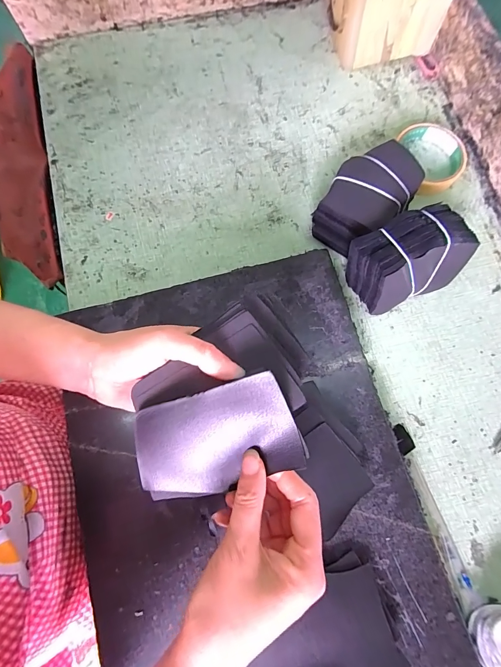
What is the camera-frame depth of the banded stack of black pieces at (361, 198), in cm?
37.9
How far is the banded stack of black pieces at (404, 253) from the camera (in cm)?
35.4
